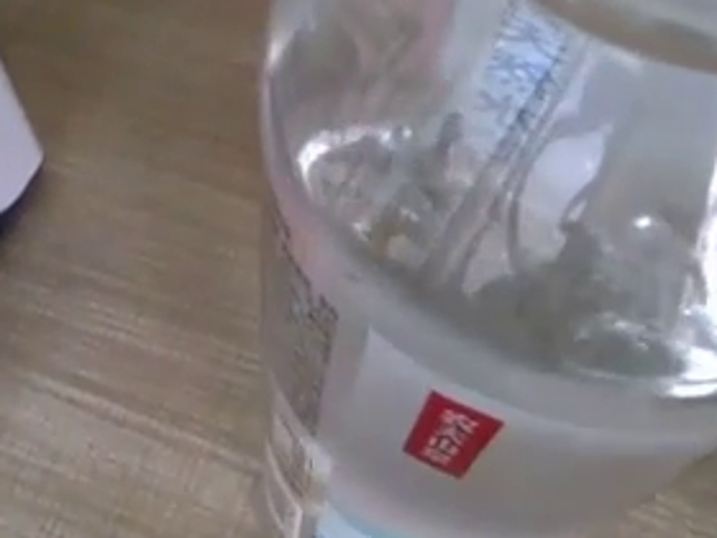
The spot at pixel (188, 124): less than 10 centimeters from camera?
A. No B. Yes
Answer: A.
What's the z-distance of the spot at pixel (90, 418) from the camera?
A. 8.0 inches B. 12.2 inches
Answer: A.
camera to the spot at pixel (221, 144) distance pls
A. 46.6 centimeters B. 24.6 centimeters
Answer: B.
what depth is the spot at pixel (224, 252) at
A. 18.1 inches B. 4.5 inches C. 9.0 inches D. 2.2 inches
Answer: C.
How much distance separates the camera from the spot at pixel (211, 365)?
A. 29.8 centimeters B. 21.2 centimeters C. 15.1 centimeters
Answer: B.
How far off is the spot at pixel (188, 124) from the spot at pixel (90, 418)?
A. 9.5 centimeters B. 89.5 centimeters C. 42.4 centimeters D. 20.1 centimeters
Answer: A.
